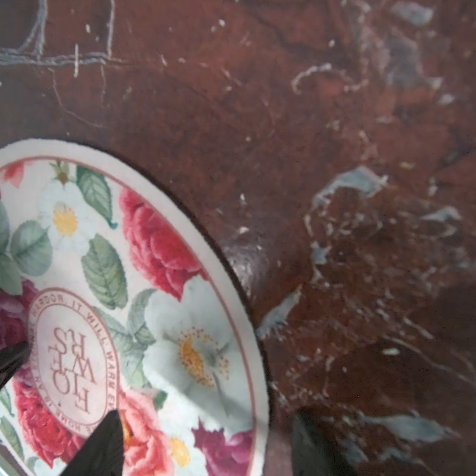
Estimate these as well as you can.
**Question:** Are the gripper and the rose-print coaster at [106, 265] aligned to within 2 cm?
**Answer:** no

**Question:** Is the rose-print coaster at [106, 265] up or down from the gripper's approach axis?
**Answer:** Move the gripper up.

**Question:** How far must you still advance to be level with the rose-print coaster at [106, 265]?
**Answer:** 38 mm from the fingertips.

